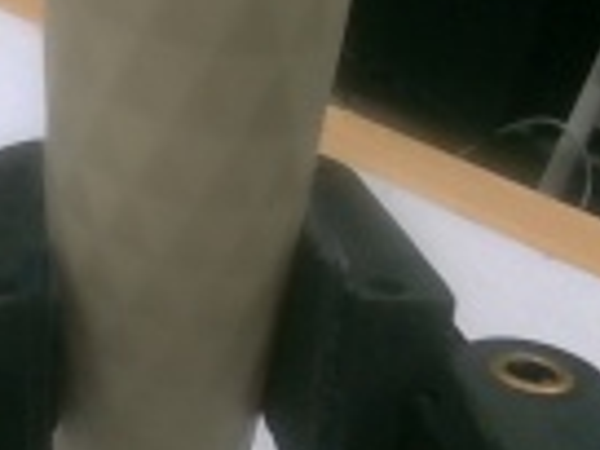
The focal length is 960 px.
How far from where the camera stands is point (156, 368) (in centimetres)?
8.6

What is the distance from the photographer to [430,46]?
199.1 centimetres

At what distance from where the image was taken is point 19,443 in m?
0.076

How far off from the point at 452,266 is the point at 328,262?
1.271 ft

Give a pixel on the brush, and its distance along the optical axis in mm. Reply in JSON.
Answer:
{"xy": [200, 108], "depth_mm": 71}

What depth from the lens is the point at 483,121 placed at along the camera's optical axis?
1943 mm

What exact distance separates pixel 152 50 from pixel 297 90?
0.48 inches

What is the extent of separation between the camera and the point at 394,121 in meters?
2.097

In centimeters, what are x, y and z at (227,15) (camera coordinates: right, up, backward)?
(-0.5, 1.5, -6.7)

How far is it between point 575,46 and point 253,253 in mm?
1785

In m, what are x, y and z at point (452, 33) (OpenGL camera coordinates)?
(0.279, 0.370, -1.943)

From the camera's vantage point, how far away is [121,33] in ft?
0.223

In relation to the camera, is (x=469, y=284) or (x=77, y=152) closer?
(x=77, y=152)

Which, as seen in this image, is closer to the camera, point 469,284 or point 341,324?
point 341,324

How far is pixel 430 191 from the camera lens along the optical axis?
0.557m

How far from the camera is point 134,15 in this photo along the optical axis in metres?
0.067
